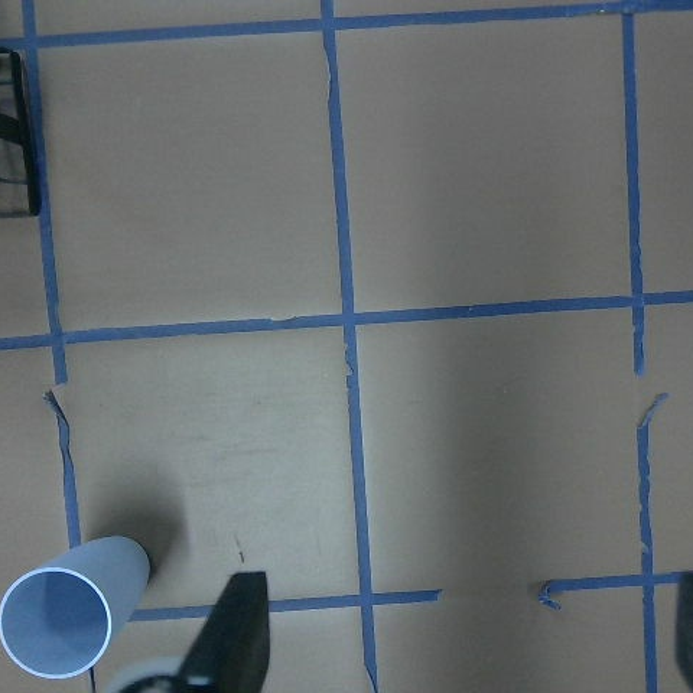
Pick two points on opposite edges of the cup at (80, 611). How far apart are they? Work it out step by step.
True span ~ 7.7 cm
Opposite edges: (52, 559), (103, 653)
Span in the image = sqrt((103 - 52)**2 + (653 - 559)**2) = 107 px
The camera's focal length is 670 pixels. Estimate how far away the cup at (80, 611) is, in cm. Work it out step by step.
Depth = focal length * true span / span in the image = 670 * 7.7 / 107 = 48.2 cm
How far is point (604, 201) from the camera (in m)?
0.547
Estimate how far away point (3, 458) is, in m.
0.552
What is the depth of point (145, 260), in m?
0.543
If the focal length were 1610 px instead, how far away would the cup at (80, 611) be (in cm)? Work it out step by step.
Depth = focal length * true span / span in the image = 1610 * 7.7 / 107 = 115.9 cm
